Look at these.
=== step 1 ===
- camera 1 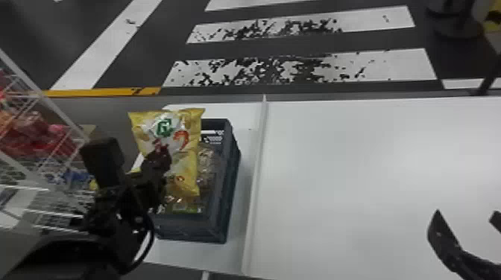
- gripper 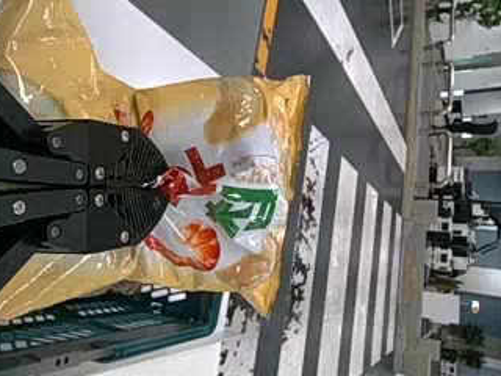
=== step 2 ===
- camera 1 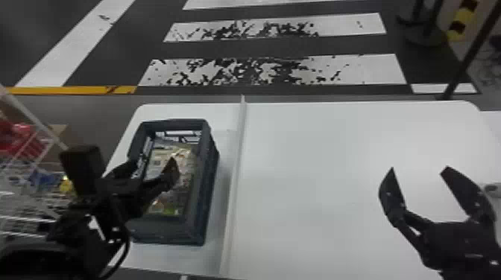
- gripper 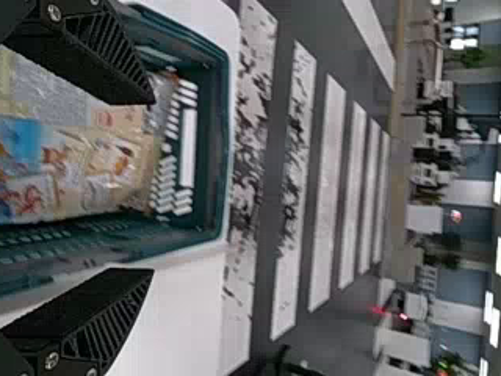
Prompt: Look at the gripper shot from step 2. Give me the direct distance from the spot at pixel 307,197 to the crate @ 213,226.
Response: 2.63 meters

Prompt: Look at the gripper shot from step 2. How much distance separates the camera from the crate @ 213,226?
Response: 0.37 meters from the camera.

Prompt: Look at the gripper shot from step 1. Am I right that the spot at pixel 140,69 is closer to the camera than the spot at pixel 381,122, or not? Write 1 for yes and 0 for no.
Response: 1

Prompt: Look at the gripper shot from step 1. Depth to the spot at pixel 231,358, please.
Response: Close to 1.87 meters.

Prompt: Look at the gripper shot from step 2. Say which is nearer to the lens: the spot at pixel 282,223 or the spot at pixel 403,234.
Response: That's the spot at pixel 282,223.

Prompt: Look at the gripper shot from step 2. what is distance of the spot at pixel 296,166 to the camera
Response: The spot at pixel 296,166 sits about 2.71 meters away.

